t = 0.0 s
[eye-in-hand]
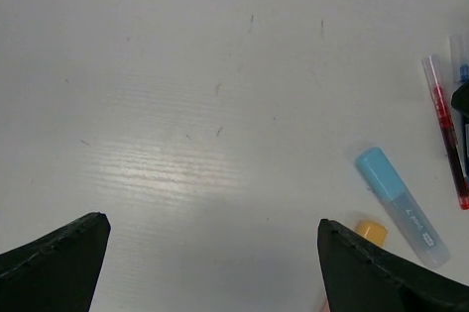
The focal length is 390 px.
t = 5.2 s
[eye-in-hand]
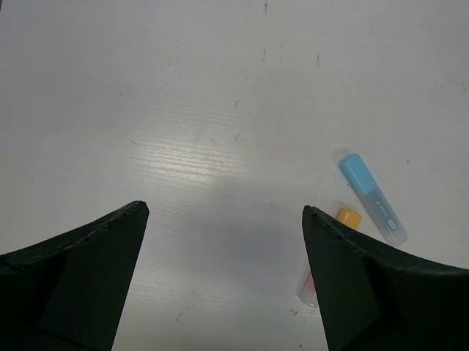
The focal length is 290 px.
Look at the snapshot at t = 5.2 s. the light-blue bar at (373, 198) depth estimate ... 0.322 m.
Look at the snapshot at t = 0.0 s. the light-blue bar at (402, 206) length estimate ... 0.121 m.
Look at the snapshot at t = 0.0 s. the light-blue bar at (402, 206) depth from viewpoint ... 0.330 m.
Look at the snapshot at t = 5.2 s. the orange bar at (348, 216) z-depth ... 0.321 m.
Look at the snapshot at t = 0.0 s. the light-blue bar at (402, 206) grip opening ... 0.025 m.
